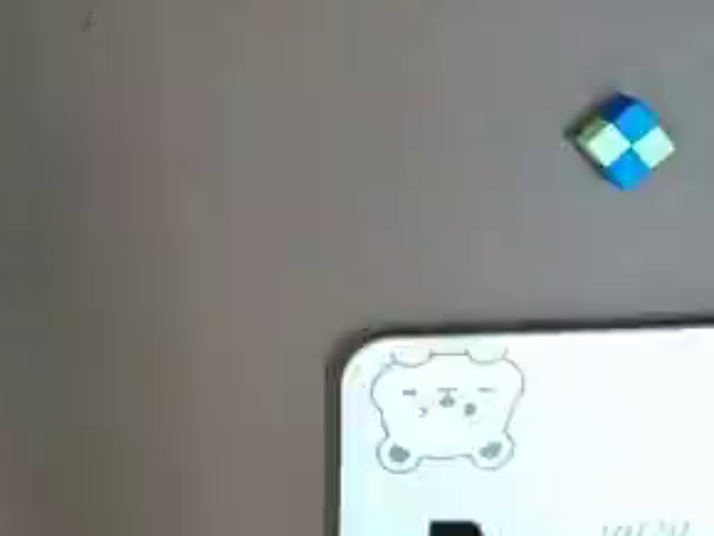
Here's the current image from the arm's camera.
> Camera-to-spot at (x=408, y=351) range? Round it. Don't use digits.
Twenty-five inches
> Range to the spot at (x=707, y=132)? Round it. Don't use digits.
Twenty-five inches
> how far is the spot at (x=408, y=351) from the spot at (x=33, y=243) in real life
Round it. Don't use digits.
Ten inches
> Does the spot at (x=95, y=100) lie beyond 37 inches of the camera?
No
